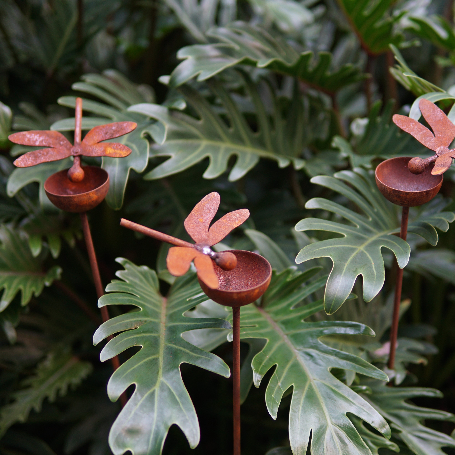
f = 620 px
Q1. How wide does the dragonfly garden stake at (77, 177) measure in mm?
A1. 129

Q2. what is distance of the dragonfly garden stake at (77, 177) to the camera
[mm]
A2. 686

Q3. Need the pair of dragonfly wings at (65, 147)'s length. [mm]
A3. 144

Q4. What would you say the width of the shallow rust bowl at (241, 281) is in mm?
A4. 66

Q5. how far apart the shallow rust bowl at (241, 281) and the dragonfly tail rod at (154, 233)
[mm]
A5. 99

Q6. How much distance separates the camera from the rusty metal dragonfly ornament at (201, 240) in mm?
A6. 609

